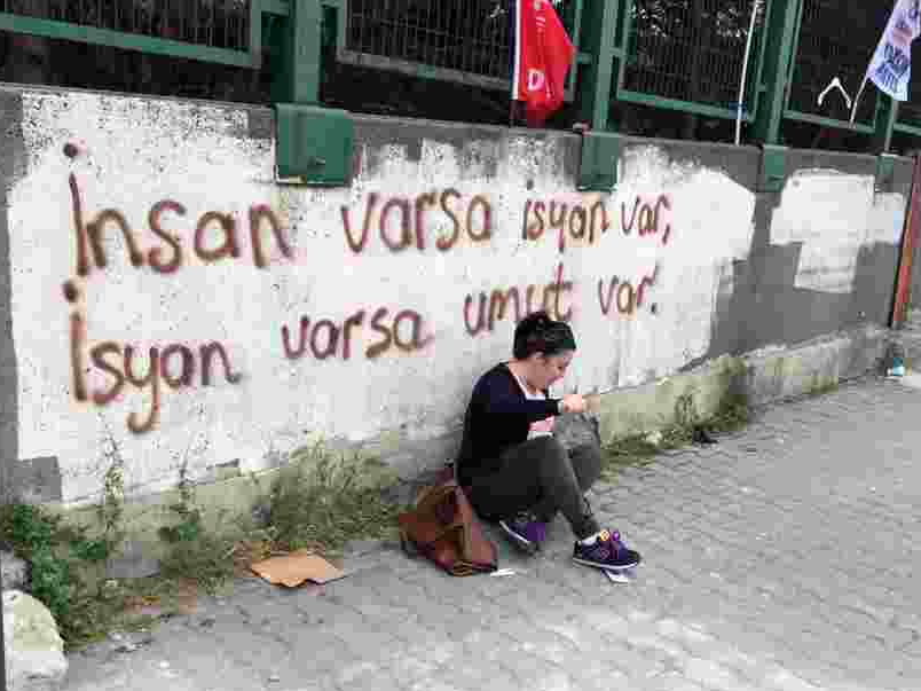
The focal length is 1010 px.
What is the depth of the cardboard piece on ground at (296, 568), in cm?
405.5
